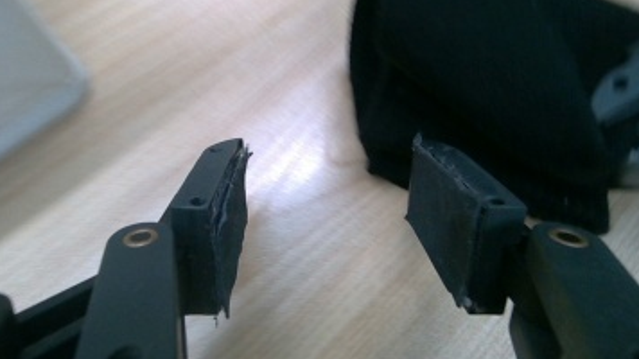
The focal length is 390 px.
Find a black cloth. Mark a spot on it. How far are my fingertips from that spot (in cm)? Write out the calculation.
Where the fingertips would meet: pixel (320, 173), depth: about 11.4 cm
Black cloth: pixel (487, 43), depth: about 8.9 cm
Forward = object depth - fingertip depth = 8.9 - 11.4 = -2.5 cm
Right of the fingertips: about 3.6 cm
Down from the fingertips: about -3.1 cm
Total distance = sqrt(forward^2 + right^2 + down^2) = sqrt((-2.5)^2 + 3.6^2 + (-3.1)^2) = 5.4 cm
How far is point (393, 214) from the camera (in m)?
0.12
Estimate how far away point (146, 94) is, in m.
0.14
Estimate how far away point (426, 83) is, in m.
0.09
